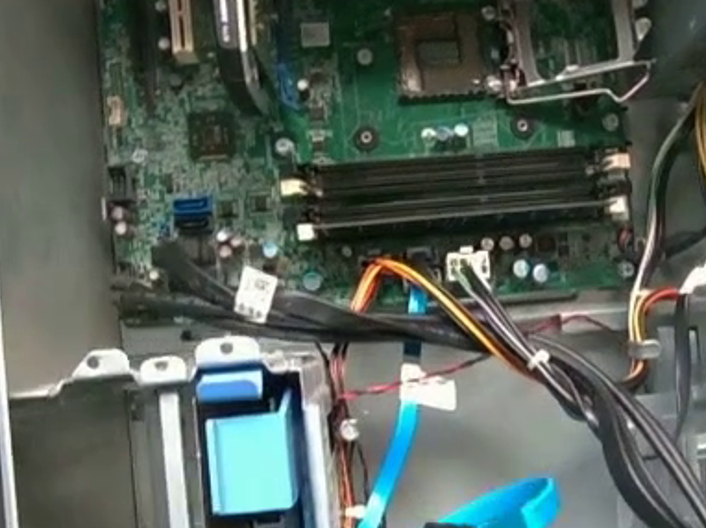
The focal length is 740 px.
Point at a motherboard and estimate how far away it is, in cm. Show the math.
Position in the image: (370, 56)
Edge pixels: (104, 78), (638, 78)
Apparent size = 638 − 104 = 534 px
Real size ≈ 24.6 cm
Depth = focal length × real size / apparent size = 740 × 24.6 / 534 = 34.1 cm
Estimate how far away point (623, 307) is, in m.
0.357
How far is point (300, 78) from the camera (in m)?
0.344
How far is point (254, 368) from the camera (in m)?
0.202
